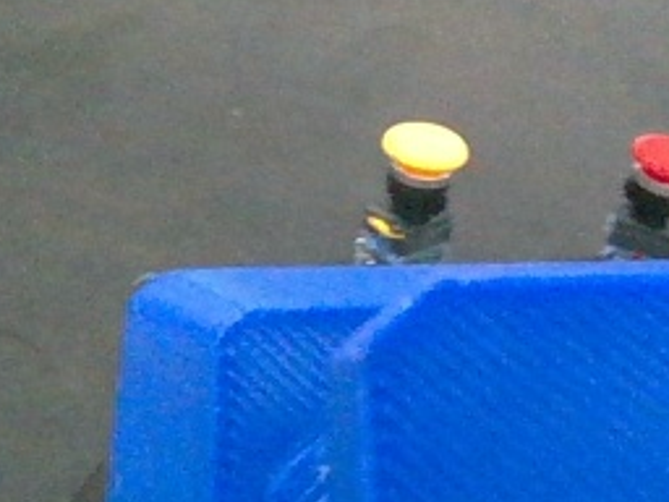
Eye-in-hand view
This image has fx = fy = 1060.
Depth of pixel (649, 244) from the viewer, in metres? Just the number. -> 0.508
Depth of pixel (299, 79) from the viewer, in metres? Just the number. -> 0.735
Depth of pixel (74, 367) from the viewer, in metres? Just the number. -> 0.455
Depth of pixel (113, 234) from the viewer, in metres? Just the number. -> 0.543
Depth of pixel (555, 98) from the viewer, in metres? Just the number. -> 0.775
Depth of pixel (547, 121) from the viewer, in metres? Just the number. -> 0.740
